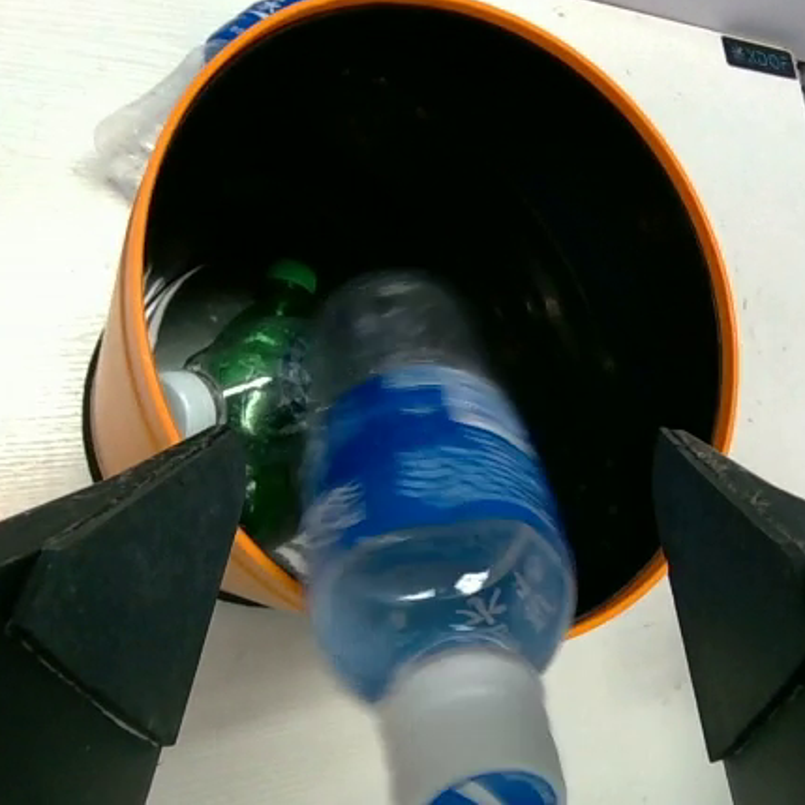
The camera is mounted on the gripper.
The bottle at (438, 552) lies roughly 1.7 inches from the fingertips.
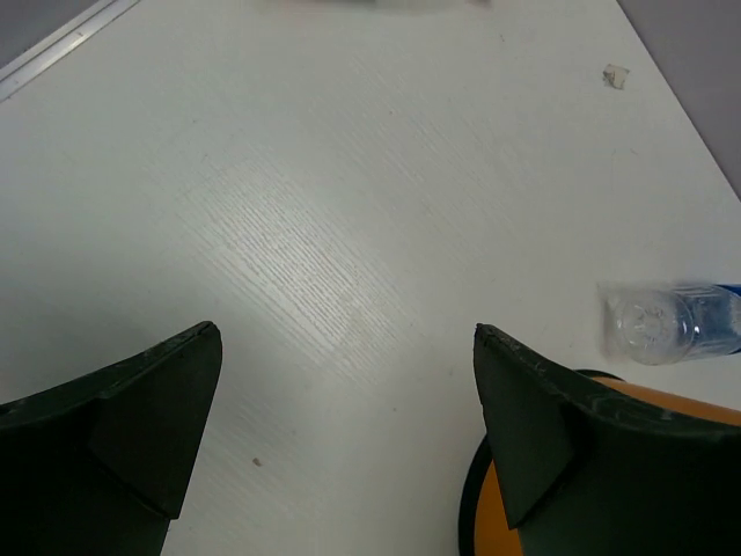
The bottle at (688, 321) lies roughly 13.8 inches from the fingertips.
